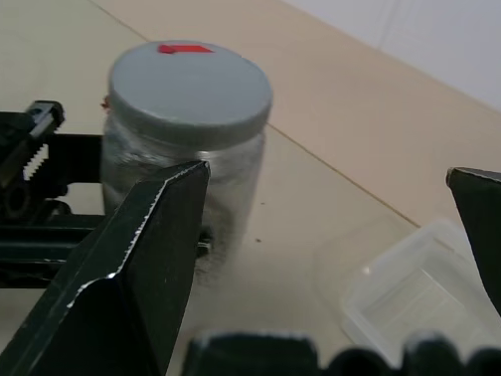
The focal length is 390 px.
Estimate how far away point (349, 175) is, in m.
0.368
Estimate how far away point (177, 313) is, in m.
0.077
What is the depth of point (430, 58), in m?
0.651
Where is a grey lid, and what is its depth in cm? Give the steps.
Location: (180, 94)
Endpoints: (110, 74), (268, 112)
Apparent span = sqrt((268 - 110)^2 + (112 - 74)^2) = 163 px
Physical span: about 5.0 cm
Distance = focal length * physical span / apparent span = 390 * 5.0 / 163 = 12.0 cm
